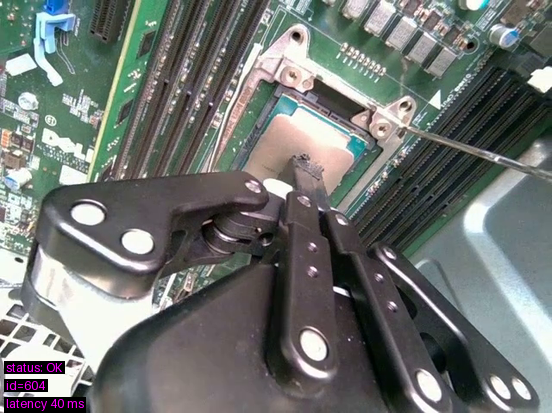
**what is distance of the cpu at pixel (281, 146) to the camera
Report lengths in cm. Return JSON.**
{"answer_cm": 15.4}

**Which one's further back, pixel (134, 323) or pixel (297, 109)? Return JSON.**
{"answer": "pixel (297, 109)"}

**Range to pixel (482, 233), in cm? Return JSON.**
{"answer_cm": 16.8}

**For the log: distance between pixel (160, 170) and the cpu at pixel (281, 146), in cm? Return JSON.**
{"answer_cm": 6.4}

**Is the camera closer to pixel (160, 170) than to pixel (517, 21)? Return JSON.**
{"answer": false}

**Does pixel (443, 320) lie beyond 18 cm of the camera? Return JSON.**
{"answer": false}

